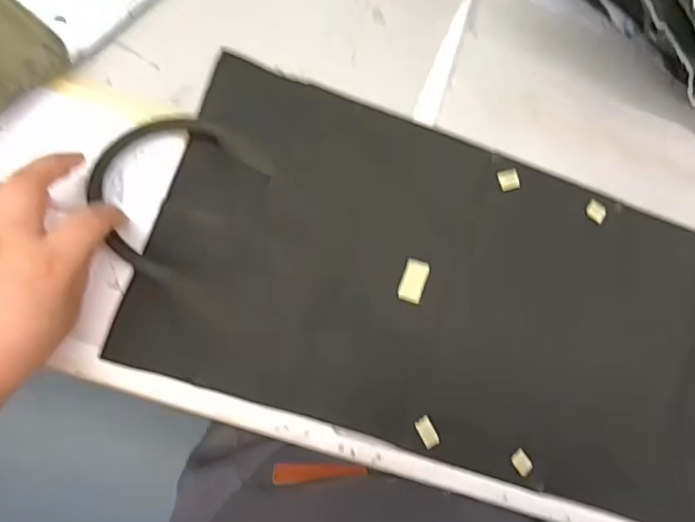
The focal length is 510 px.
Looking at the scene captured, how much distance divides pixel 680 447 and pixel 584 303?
0.131 metres

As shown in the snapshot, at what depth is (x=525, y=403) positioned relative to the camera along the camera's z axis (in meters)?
0.351

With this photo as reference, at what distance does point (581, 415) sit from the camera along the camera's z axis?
0.346 m

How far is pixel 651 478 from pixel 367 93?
0.358 m

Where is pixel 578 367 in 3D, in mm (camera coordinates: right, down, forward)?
(171, 79, 351)

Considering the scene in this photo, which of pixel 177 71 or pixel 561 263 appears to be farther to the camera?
pixel 177 71

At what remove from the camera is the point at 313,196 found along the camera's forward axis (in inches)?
14.83

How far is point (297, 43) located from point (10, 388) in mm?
295

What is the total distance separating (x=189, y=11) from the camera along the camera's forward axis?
1.353ft

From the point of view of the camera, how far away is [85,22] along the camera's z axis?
16.01 inches

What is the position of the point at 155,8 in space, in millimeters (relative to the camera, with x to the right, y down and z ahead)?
(-131, -174, 413)

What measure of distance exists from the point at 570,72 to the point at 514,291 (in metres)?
0.177

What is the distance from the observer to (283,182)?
0.380 metres

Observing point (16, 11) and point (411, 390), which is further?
point (16, 11)

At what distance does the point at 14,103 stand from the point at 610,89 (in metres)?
0.425

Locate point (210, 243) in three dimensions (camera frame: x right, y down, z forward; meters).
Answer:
(-0.091, -0.009, 0.373)

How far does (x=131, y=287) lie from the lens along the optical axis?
37.1 centimetres

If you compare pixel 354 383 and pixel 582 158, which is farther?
pixel 582 158

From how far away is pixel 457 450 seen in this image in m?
0.347

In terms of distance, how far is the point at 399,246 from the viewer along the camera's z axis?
1.228ft

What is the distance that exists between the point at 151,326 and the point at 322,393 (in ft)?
0.404
